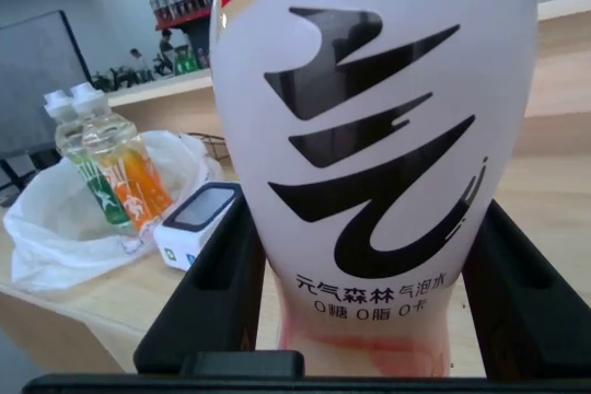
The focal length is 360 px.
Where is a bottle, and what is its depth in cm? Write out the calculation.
Pixel: (113, 143)
Edge pixels: (99, 169), (143, 142)
Span in the image = sqrt((143 - 99)^2 + (169 - 142)^2) = 52 px
Actual span ≈ 6.7 cm
Depth = focal length * actual span / span in the image = 360 * 6.7 / 52 = 46.4 cm
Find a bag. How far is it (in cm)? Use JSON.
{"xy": [69, 247], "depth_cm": 52.6}
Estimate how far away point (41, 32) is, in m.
0.843
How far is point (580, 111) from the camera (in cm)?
51.8
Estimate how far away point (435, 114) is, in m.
0.062
